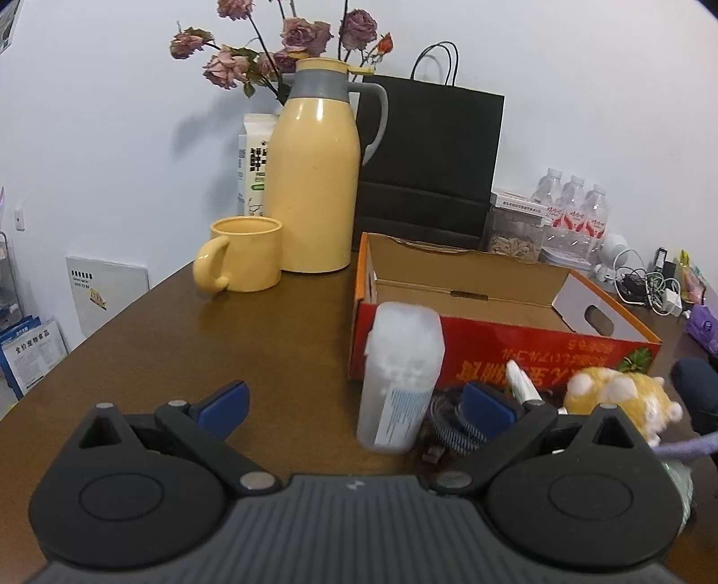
* **camera proximity the mug @ (245, 256) vs the swab tub @ (399, 382):** swab tub
* **Distance (the swab tub @ (399, 382), the mug @ (245, 256)) (cm):** 27.9
* **the spot at (488, 307) or the spot at (281, 307) nearer camera:** spot at (281, 307)
* **the spot at (216, 261) camera range (cm):** 36.0
